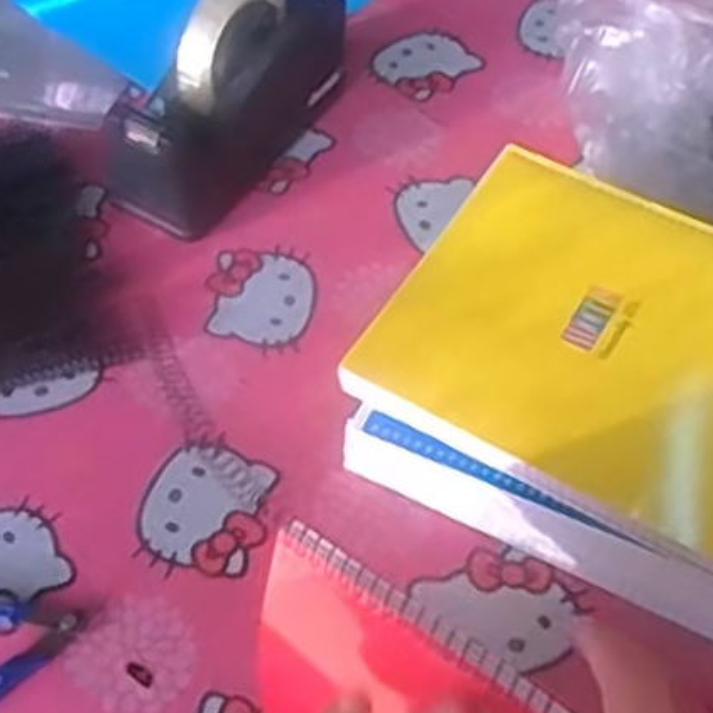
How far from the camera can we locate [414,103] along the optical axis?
0.906 metres

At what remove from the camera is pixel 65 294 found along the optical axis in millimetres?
769

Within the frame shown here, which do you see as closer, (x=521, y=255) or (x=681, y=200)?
(x=521, y=255)

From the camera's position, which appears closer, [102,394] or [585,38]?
[102,394]

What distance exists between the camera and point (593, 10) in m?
0.816

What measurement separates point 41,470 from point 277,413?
147 millimetres

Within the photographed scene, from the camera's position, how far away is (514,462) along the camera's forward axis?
0.599m

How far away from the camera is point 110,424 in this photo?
0.713m

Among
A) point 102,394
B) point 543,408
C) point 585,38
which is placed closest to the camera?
point 543,408

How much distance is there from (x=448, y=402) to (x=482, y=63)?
0.428 meters

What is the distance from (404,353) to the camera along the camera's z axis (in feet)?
2.049

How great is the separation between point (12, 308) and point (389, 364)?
0.286 meters

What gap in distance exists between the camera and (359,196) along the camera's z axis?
2.753 ft

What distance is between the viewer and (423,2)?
988 mm

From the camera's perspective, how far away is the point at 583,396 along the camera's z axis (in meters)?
0.616

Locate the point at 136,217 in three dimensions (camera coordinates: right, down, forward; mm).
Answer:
(-158, -100, 814)

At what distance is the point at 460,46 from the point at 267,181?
228 mm

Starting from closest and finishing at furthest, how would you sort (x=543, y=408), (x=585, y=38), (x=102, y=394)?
(x=543, y=408) < (x=102, y=394) < (x=585, y=38)

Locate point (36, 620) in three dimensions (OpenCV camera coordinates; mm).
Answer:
(-174, 143, 632)

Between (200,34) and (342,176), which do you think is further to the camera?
(342,176)

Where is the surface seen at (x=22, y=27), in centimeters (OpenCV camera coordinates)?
(-31.3, -30.8, 104.4)

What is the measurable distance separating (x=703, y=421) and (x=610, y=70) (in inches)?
11.61

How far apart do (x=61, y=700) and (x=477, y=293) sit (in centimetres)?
31.0
